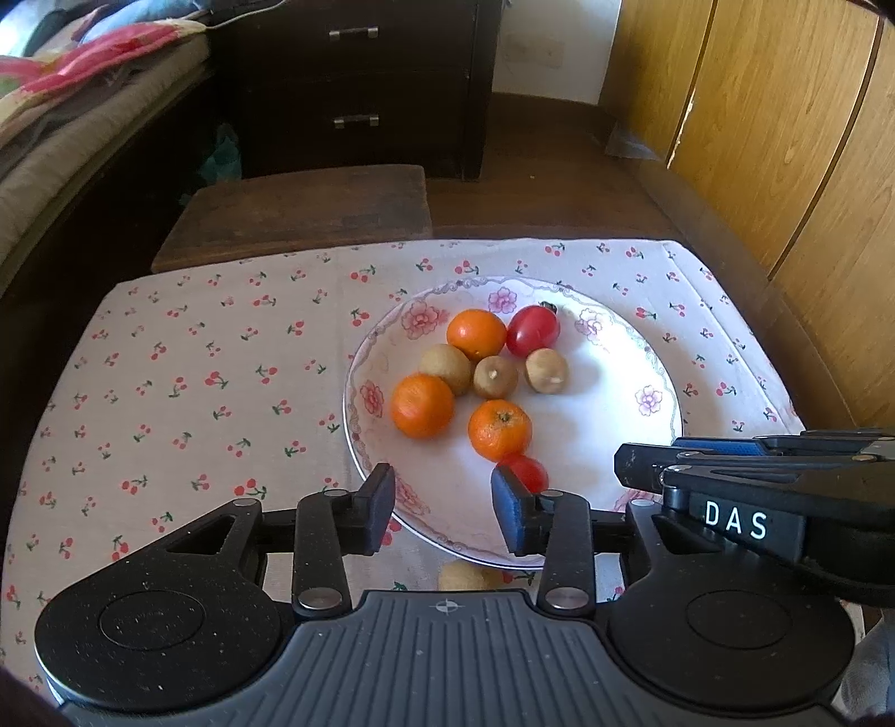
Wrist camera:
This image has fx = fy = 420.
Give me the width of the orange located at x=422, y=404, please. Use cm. 3.5 cm
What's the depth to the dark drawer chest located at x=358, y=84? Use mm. 668 mm
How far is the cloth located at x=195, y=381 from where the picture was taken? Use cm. 25.0 cm
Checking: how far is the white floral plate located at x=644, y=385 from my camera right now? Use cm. 23.4 cm
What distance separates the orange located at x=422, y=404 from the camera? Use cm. 21.5 cm
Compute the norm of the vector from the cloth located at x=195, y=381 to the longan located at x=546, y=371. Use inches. 9.0 in
